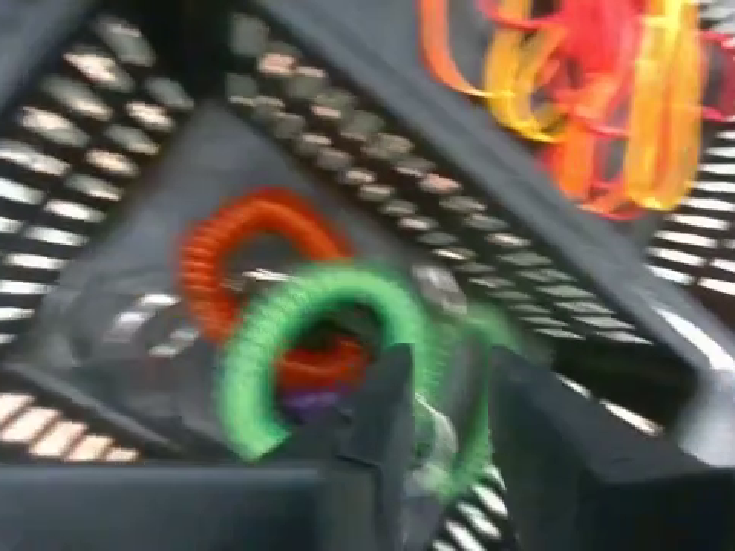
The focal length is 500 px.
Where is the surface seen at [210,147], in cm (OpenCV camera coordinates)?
(-4.1, -3.4, 13.4)

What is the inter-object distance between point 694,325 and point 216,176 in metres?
0.124

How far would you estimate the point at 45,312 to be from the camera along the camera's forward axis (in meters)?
0.127

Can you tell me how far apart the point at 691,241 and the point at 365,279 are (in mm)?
107

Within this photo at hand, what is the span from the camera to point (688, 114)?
0.483 ft

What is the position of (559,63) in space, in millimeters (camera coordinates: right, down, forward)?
(56, -62, 140)

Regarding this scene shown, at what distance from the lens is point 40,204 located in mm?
104

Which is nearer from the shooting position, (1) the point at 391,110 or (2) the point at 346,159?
(1) the point at 391,110

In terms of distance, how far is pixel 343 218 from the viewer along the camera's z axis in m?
0.142

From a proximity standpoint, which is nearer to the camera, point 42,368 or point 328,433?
point 328,433

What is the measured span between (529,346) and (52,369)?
132mm

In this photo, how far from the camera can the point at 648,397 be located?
12.1cm

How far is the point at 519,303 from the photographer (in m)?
0.141

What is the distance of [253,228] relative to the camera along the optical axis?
13.6 centimetres

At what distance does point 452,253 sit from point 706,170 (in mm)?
97

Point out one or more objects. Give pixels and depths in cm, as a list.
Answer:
- orange coil [238,244]: 13.6 cm

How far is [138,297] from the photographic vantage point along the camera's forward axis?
0.133m

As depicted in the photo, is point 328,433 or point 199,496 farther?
point 328,433
